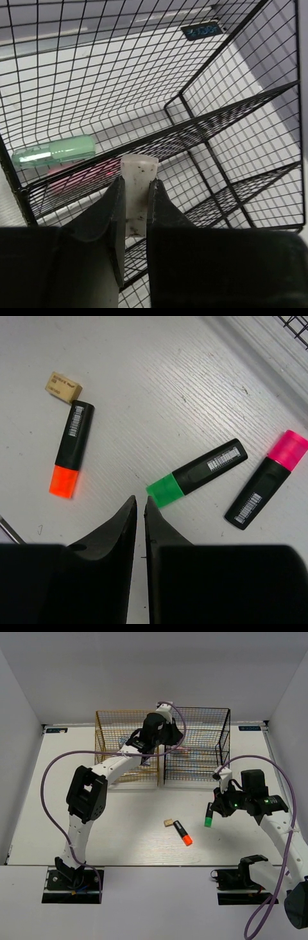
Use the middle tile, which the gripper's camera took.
Which way must you shift to be aligned with the tan eraser at x=63, y=387: left or right?

Left.

how much further forward from the jaw tips to the green-capped black highlighter at x=197, y=473
Give it in metres.

0.076 m.

Which way is the green-capped black highlighter at x=197, y=473 from the gripper, left or right?

Right.

